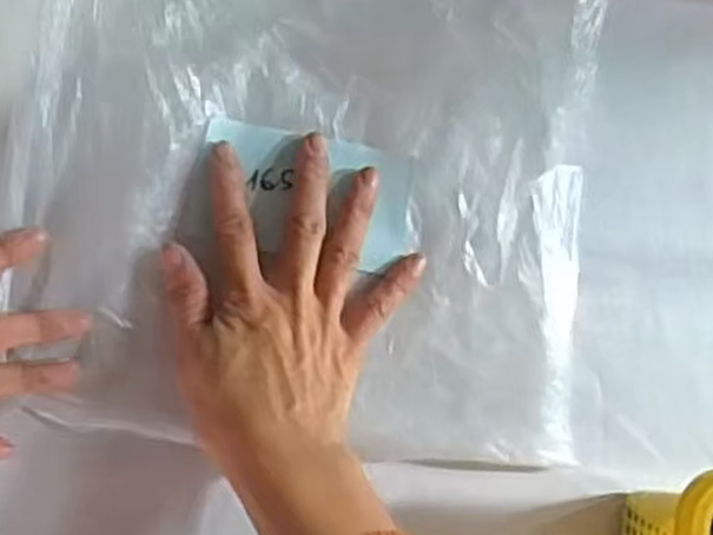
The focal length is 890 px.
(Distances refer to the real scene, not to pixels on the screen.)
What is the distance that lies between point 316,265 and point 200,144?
80 mm

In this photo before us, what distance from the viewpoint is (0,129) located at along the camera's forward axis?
15.61 inches

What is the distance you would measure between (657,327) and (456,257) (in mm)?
119

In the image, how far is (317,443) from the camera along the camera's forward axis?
0.374m

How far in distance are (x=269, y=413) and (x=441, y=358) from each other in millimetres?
114

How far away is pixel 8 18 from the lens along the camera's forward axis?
15.64 inches

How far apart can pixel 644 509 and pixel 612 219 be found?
14.4 cm

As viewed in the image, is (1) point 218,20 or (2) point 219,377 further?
(1) point 218,20

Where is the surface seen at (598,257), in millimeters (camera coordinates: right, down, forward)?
(124, -5, 477)

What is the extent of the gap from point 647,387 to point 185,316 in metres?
0.249

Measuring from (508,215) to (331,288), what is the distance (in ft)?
0.344

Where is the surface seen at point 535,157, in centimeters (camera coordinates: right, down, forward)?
(8.9, -5.5, 45.8)

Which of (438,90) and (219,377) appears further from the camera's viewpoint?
(438,90)

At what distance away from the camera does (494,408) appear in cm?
45.4

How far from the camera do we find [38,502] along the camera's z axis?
401 mm

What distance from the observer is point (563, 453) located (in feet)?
1.491

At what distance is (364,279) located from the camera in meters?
0.434

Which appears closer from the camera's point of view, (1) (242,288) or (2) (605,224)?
(1) (242,288)

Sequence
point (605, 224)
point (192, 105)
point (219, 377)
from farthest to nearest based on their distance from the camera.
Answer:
point (605, 224) → point (192, 105) → point (219, 377)

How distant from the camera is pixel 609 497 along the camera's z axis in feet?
1.572

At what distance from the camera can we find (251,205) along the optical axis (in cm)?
43.0

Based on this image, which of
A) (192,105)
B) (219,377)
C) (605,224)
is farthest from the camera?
(605,224)

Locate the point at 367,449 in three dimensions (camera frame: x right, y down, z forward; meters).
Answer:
(0.005, 0.088, 0.435)
